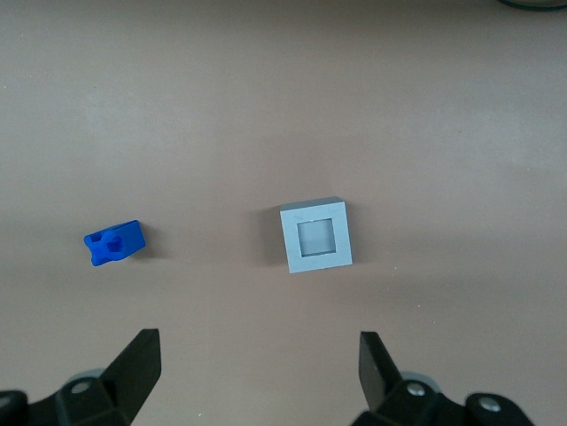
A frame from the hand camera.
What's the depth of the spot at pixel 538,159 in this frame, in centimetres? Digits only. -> 54.4
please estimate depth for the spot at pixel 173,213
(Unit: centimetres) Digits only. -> 55.4
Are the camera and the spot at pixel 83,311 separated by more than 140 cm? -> No.
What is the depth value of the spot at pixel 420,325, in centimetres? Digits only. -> 58.0
